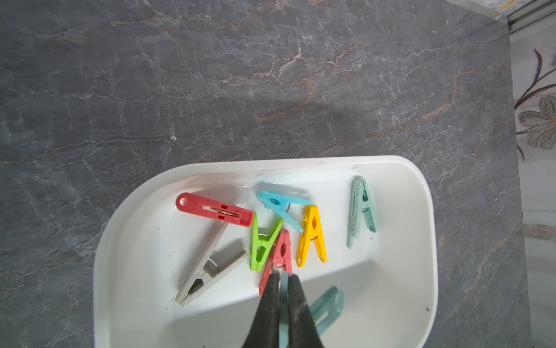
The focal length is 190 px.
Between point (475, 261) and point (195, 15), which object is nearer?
point (195, 15)

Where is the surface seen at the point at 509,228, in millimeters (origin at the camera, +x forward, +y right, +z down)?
(356, 419, 98)

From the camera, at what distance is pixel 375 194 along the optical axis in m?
0.207

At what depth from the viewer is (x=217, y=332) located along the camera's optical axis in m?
0.163

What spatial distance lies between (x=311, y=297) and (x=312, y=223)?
0.238 ft

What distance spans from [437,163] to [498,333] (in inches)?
12.36

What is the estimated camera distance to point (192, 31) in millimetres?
166

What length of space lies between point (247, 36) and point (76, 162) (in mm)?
167

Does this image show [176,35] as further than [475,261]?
No

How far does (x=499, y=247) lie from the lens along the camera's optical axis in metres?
0.341

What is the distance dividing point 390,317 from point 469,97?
348 mm

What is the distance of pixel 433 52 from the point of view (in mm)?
288

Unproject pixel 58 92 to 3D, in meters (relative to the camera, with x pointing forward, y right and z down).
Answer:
(0.134, -0.155, -0.051)

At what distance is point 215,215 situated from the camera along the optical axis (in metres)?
0.143

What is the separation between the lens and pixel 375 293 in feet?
0.690

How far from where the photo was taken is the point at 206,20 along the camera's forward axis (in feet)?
0.561

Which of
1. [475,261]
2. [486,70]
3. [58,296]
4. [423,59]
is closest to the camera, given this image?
[58,296]
